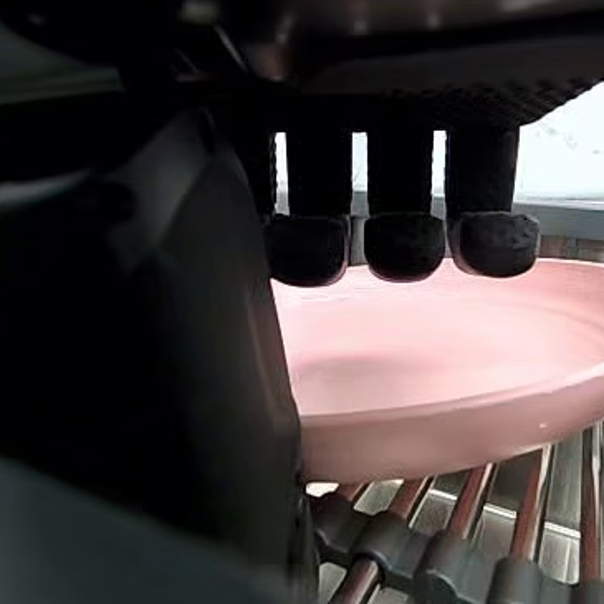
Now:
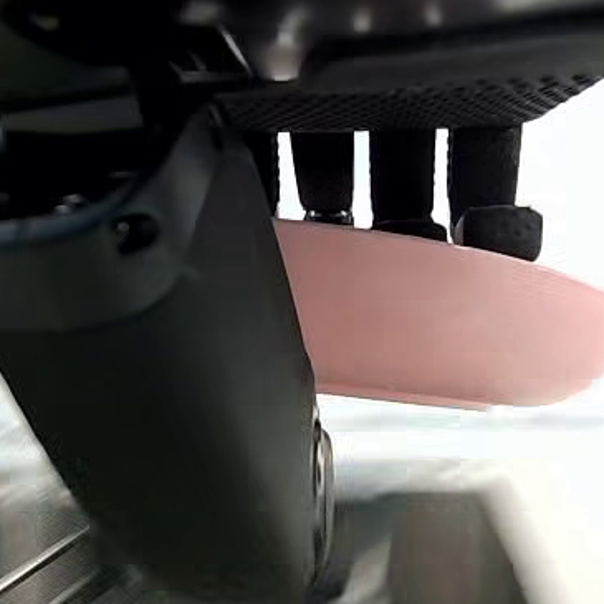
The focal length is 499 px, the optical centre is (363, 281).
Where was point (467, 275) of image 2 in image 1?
moved
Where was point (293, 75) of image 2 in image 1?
on the gripper
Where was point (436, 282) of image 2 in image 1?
moved
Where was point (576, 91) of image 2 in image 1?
on the gripper
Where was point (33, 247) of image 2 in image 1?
on the gripper
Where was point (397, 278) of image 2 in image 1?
moved
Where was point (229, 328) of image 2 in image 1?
on the gripper
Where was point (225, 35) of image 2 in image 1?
on the gripper
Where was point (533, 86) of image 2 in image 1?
on the gripper
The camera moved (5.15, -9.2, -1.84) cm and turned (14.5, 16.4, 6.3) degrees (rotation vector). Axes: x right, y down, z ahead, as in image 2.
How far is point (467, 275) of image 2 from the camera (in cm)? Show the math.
Same point in image 1: it moved, so can't triangulate
Depth by eye ~ 9.0 cm
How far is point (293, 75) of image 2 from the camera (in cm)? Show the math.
Same point in image 1: it moves with the camera, so can't triangulate
Depth by eye ~ 5.4 cm
